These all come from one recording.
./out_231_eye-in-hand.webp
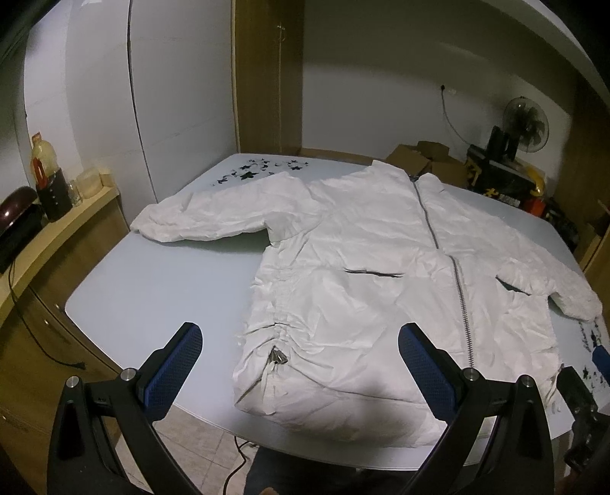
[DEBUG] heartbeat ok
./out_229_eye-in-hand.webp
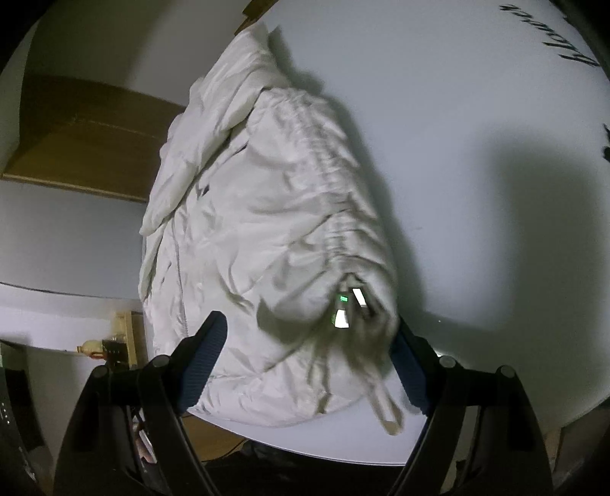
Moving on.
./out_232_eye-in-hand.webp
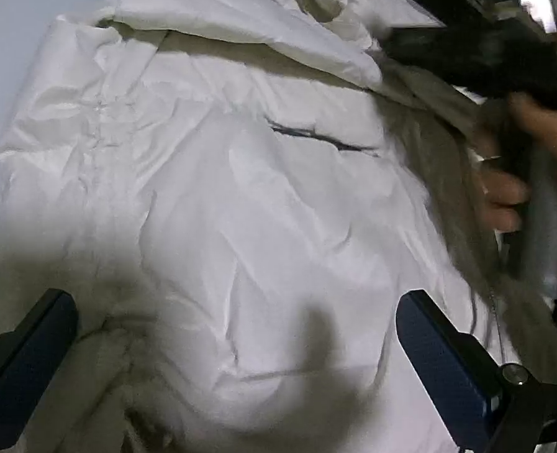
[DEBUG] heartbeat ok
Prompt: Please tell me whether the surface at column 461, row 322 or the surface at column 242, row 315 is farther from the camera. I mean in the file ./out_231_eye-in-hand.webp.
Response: The surface at column 242, row 315, it's more distant.

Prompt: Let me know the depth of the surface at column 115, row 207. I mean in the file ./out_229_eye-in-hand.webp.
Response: About 82.6 cm from the camera.

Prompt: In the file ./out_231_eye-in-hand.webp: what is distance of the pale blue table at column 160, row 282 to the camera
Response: About 34.4 cm from the camera.

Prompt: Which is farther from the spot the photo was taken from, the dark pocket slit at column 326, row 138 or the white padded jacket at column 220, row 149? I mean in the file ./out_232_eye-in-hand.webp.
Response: The dark pocket slit is more distant.

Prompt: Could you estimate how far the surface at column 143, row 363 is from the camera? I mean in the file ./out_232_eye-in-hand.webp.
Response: I'd estimate 12.1 cm.

